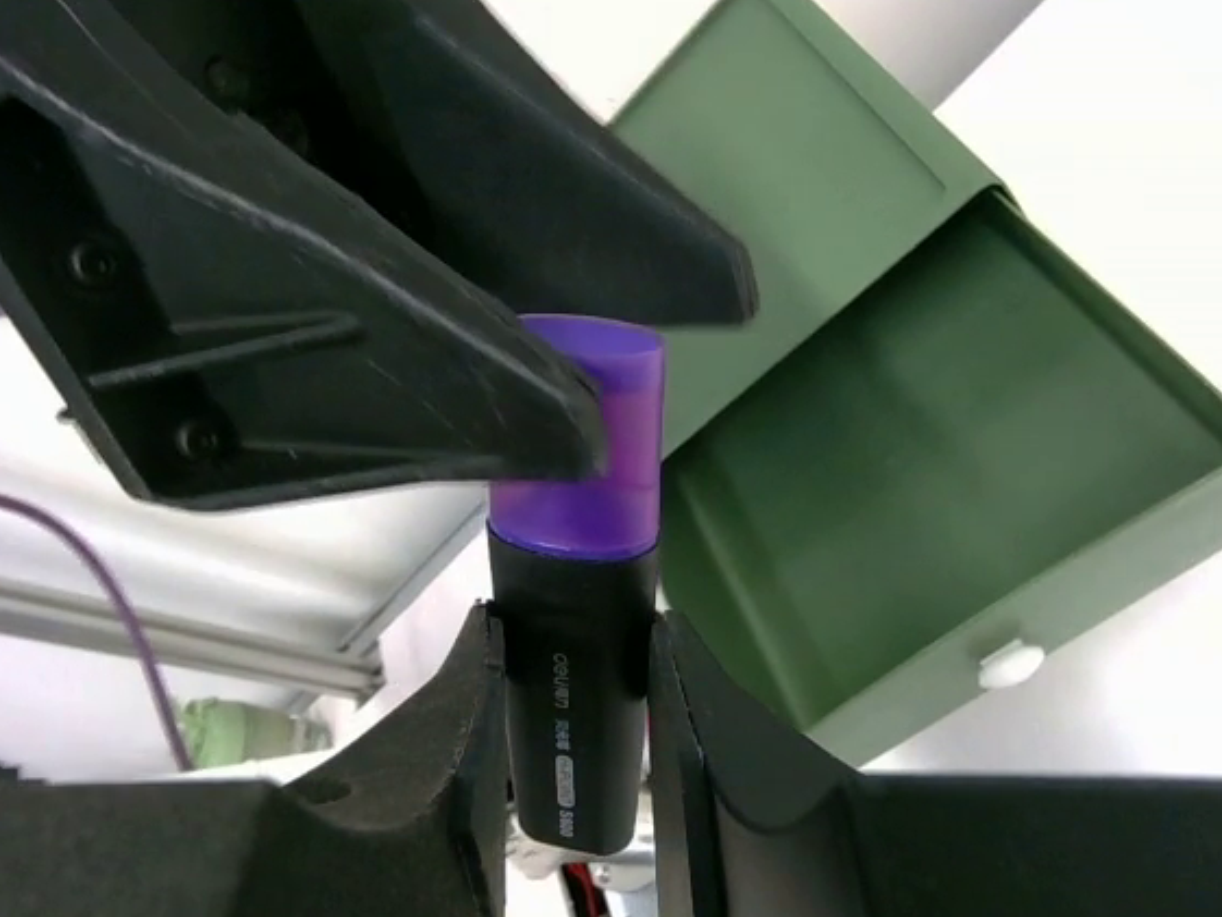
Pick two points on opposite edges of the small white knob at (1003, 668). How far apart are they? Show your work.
Actual span ≈ 2.2 cm
Edge pixels: (979, 685), (1039, 645)
Apparent span = √((1039 - 979)² + (685 - 645)²) = 72 px
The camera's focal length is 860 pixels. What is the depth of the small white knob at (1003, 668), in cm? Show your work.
Distance = focal length × actual span / apparent span = 860 × 2.2 / 72 = 26.3 cm
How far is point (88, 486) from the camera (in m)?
0.685
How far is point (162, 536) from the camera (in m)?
0.740
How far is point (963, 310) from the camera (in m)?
0.343
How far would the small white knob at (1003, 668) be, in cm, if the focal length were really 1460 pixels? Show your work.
Distance = focal length × actual span / apparent span = 1460 × 2.2 / 72 = 44.6 cm
